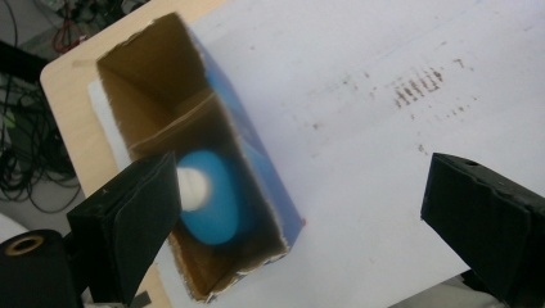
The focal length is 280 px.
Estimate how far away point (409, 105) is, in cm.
38.1
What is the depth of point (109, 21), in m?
1.216
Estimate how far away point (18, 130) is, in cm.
118.3
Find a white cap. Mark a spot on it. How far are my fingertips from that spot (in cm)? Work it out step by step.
Where the fingertips would meet: at (296, 172), depth: about 11.4 cm
White cap: at (193, 182), depth: about 21.0 cm
Forward = object depth - fingertip depth = 21.0 - 11.4 = 9.6 cm
Right of the fingertips: about -6.9 cm
Down from the fingertips: about 1.4 cm
Total distance = sqrt(forward^2 + right^2 + down^2) = sqrt(9.6^2 + (-6.9)^2 + 1.4^2) = 11.9 cm
